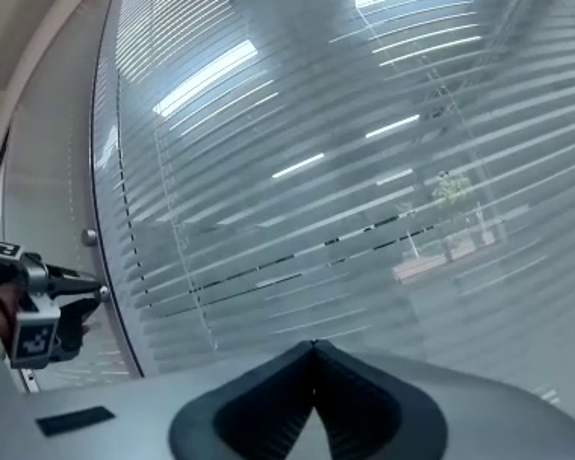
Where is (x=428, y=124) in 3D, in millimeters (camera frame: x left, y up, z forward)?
(-148, 113, 203)

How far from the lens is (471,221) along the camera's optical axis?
0.620 feet

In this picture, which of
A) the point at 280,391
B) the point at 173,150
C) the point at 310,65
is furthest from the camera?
the point at 173,150

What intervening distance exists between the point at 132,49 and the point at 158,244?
453 millimetres

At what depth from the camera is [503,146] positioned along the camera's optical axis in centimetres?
17.5

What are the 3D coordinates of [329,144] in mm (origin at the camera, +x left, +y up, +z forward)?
(-45, 95, 241)

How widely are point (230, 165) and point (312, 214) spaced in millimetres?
124

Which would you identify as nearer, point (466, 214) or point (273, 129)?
point (466, 214)

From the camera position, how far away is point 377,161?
0.223 m

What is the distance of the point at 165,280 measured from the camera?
32.4 centimetres

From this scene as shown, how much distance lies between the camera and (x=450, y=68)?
0.191m

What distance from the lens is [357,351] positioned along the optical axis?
22.6 centimetres

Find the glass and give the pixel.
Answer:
[318,280]

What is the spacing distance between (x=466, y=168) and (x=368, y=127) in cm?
11.3

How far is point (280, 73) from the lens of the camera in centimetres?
26.2

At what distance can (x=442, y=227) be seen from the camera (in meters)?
0.200

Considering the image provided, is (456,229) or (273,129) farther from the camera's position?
(273,129)

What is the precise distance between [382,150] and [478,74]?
0.157 m
